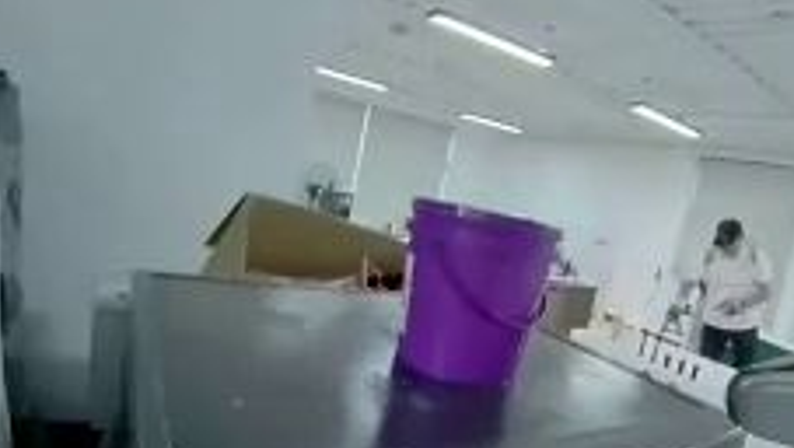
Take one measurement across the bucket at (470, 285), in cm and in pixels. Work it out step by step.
Actual size ≈ 13.3 cm
Opposite edges: (407, 287), (537, 314)
Size in the image = √((537 − 407)² + (314 − 287)²) = 133 px
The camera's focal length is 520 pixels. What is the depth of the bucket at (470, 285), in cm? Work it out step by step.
Depth = focal length × actual size / size in the image = 520 × 13.3 / 133 = 52.0 cm
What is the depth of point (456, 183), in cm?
754.2
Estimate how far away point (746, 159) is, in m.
5.825
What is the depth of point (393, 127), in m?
7.183
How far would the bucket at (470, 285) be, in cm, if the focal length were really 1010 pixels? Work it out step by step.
Depth = focal length × actual size / size in the image = 1010 × 13.3 / 133 = 101.0 cm
